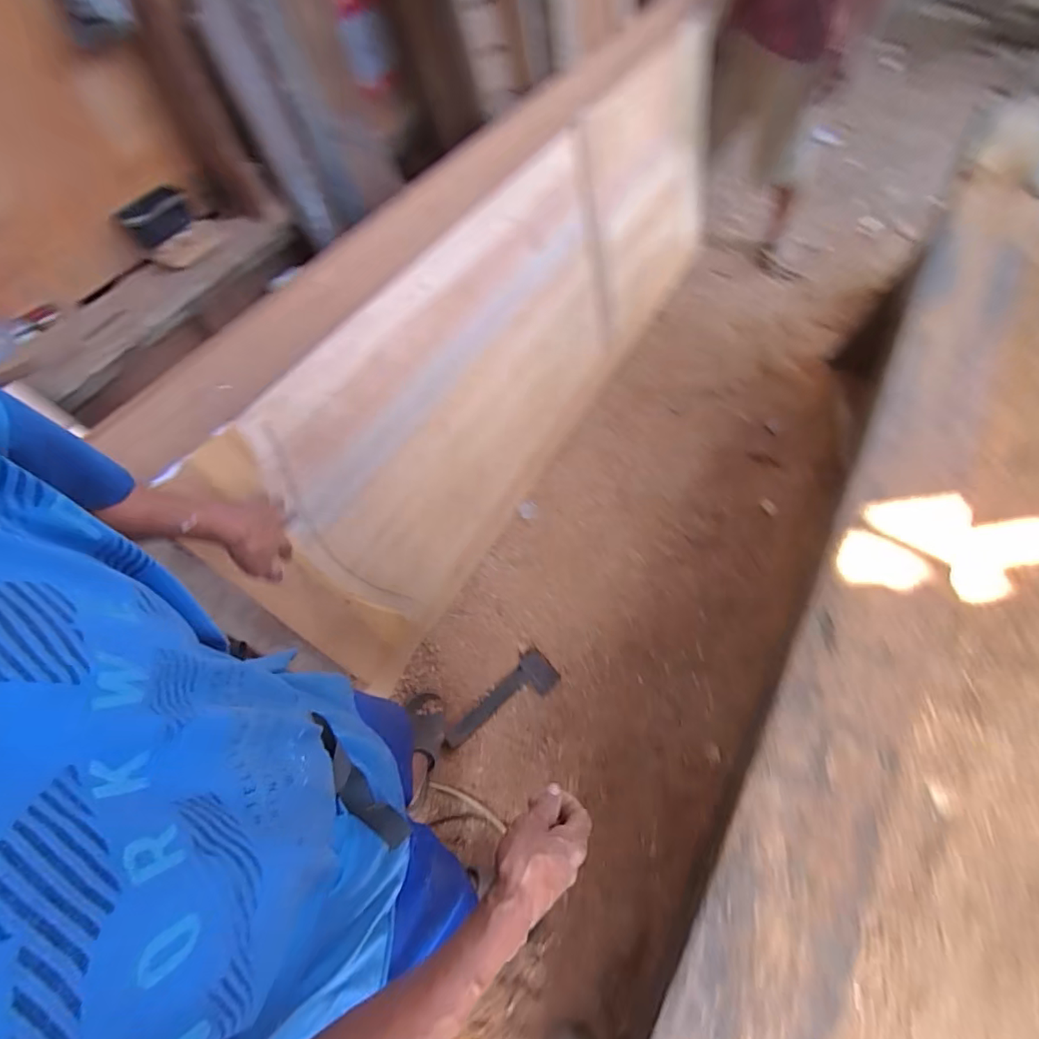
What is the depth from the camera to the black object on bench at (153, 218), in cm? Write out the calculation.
Edges: (127, 236), (187, 196)
Actual size across the line of sight ≈ 15.2 cm
Apparent size = √((187 - 127)² + (236 - 196)²) = 72 px
Focal length ≈ 500 px
Distance from the camera = focal length × actual size / apparent size = 500 × 15.2 / 72 = 105.6 cm
